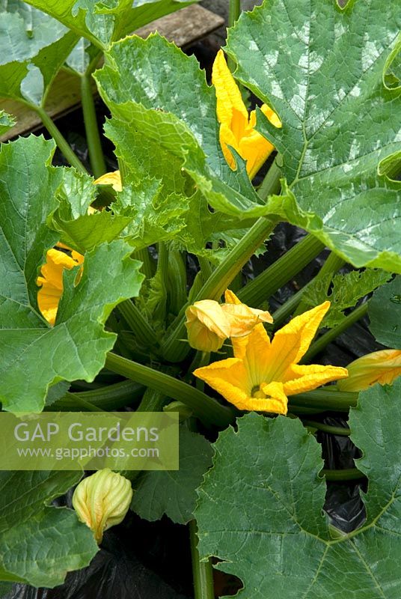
which nearer the large green leaf at 173,143 vs the open yellow flower at 271,366	large green leaf
required jaw opening for the pale green flower bud at 102,501 (cm)	6.1
true width of the yellow flower bud at 221,321 (cm)	4.5
the thick green stem at 218,284 est. width (cm)	2.0
viewer distance to the pale green flower bud at 102,501 (cm)	114.7
